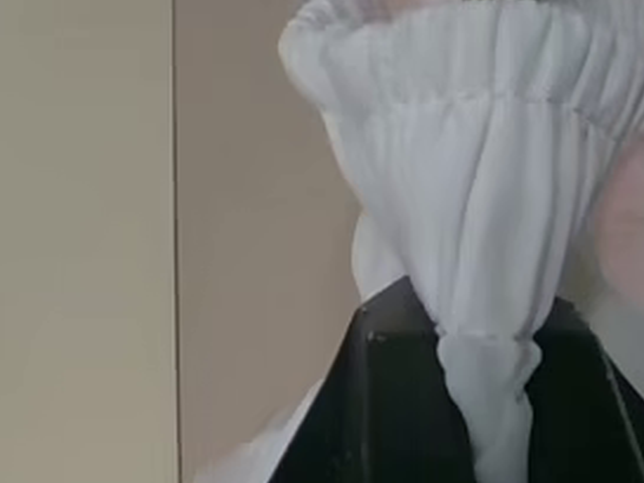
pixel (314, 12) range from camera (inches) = 3.5
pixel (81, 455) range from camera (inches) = 12.9
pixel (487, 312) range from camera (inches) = 2.8
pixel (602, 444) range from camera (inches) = 2.5
